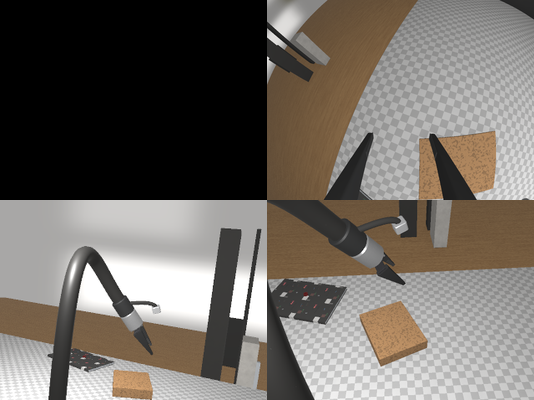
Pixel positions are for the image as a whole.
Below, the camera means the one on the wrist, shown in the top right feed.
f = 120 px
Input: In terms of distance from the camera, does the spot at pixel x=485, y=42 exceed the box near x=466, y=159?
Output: yes
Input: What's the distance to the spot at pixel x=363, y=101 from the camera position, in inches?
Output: roughly 11.6 in
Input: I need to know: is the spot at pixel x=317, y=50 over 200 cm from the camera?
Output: no
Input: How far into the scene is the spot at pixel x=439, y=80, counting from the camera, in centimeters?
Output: roughly 27.3 cm
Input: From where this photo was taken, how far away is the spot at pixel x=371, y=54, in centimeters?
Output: roughly 118.1 cm
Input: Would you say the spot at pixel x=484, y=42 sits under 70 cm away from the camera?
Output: yes
